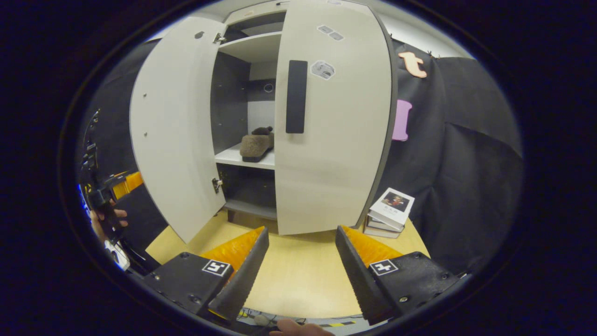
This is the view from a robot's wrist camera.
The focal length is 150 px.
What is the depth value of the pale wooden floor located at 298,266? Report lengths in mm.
~389mm.
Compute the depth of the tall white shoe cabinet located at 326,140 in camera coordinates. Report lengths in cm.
~30.9cm.
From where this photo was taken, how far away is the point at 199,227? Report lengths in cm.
~35.8cm.
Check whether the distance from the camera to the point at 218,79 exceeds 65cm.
No.
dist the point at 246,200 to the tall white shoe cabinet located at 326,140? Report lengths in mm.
~393mm.
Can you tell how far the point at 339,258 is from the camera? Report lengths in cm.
~42.0cm.
